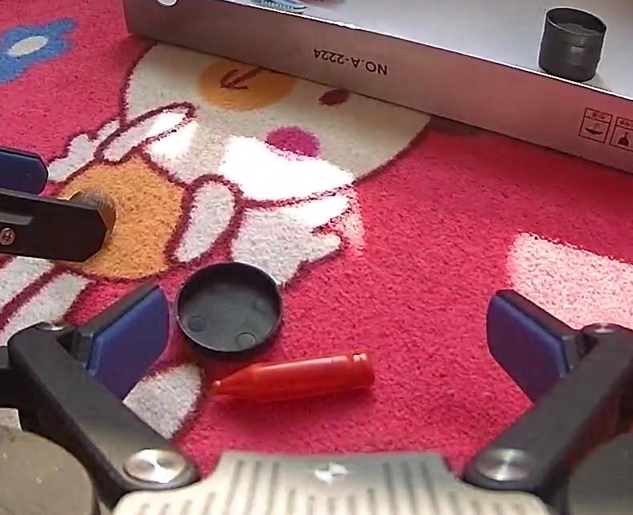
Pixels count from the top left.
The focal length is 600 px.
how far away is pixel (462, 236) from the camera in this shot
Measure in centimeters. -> 21.3cm.
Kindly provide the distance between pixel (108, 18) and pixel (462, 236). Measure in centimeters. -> 26.4cm.
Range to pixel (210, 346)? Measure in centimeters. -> 17.5cm.
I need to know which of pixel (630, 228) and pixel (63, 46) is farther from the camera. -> Pixel (63, 46).
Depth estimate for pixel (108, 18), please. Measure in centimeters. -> 34.0cm.
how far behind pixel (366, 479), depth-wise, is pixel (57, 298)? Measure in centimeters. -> 13.3cm.
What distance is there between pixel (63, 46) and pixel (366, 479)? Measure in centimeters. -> 33.7cm.
